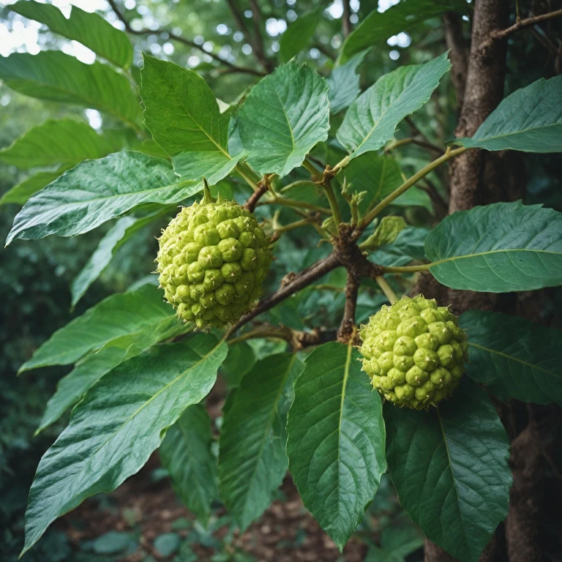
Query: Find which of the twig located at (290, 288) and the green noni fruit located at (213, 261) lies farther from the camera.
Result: twig
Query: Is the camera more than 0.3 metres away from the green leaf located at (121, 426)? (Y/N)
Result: Y
